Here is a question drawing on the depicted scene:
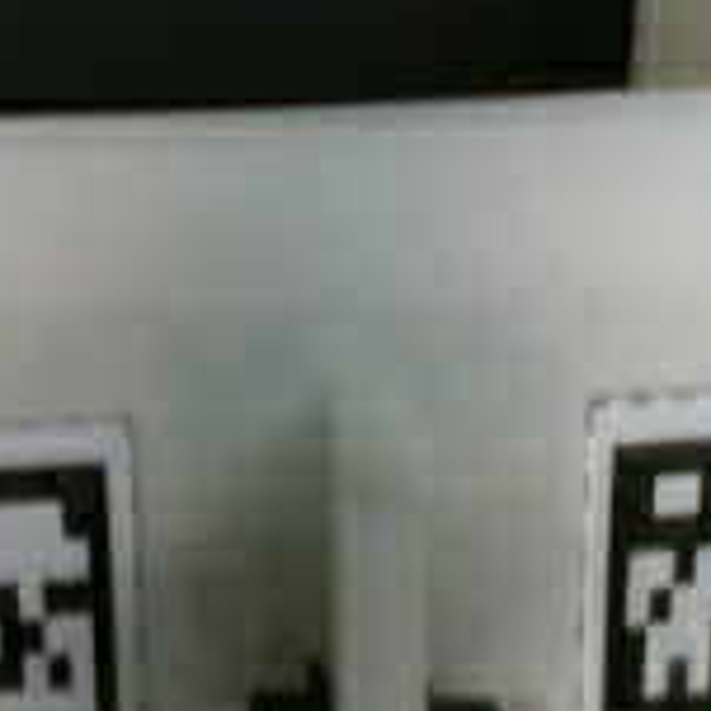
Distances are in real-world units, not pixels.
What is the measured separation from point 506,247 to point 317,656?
44 millimetres

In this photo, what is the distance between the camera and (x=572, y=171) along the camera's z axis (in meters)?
0.105

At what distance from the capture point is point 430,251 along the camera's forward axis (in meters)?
0.106

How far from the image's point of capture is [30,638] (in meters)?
0.110

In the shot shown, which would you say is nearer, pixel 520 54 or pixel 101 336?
pixel 101 336

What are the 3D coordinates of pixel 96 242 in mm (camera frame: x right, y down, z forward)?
(-36, -9, 102)

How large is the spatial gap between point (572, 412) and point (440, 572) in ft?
0.077

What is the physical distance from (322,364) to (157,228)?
26 mm

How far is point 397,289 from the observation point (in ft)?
0.348

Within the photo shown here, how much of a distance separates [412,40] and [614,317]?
52 millimetres

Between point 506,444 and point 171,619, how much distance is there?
52mm

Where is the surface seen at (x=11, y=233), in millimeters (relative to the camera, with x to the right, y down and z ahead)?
(-48, -10, 101)

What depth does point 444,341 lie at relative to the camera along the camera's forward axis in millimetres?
108

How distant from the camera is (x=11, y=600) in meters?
0.109

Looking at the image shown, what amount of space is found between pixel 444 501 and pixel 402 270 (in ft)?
0.068

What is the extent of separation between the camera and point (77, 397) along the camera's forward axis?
0.346 feet

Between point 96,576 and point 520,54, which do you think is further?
point 520,54

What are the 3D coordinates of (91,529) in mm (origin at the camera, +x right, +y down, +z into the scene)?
(-39, 14, 108)

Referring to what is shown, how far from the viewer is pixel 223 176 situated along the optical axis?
10.2 cm

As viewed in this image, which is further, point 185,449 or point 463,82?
point 463,82

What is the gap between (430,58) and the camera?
0.465 feet
